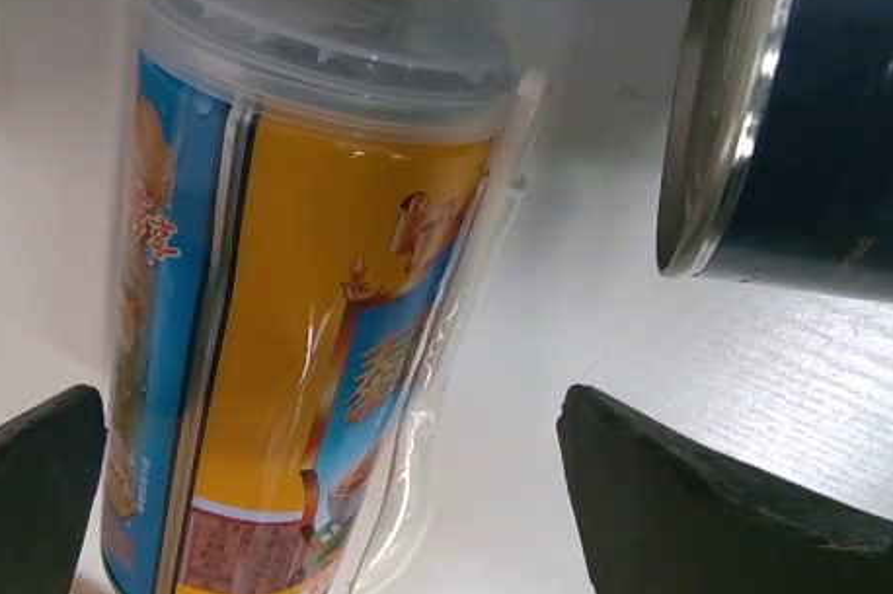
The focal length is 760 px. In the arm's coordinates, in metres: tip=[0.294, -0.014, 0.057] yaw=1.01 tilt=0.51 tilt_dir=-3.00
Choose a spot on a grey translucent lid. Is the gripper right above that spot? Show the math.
Grey translucent lid: at (357, 49)
Where the gripper would land: (330, 399)
Gap right in the image: about 0.005 m
Gap up in the image: about 0.067 m
Image right, in the arm's axes = (cos(yaw), sin(yaw)) = (cos(1.01), sin(1.01)) = (0.532, 0.847)
Image up, in the arm's axes = (-sin(yaw), cos(yaw)) = (-0.847, 0.532)
Move = gap right * image right + gap up * image up = 0.005 * (0.532, 0.847) + 0.067 * (-0.847, 0.532) = (-0.054, 0.040) m
New position = tip + move = (0.294, -0.014) + (-0.054, 0.040) = (0.240, 0.026) m
Distance to move = sqrt((-0.054)^2 + 0.040^2) = 0.067 m
Lined up (within 0.02 m)? 0.067 >= 0.02, so no
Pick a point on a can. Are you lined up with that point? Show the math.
Can: at (812, 147)
Where the gripper would land: (330, 399)
Gap right in the image: about 0.063 m
Gap up in the image: about 0.064 m
Image right, in the arm's axes = (cos(yaw), sin(yaw)) = (cos(1.01), sin(1.01)) = (0.532, 0.847)
Image up, in the arm's axes = (-sin(yaw), cos(yaw)) = (-0.847, 0.532)
Move = gap right * image right + gap up * image up = 0.063 * (0.532, 0.847) + 0.064 * (-0.847, 0.532) = (-0.021, 0.087) m
New position = tip + move = (0.294, -0.014) + (-0.021, 0.087) = (0.273, 0.073) m
Distance to move = sqrt((-0.021)^2 + 0.087^2) = 0.089 m
Lined up (within 0.02 m)? 0.089 >= 0.02, so no
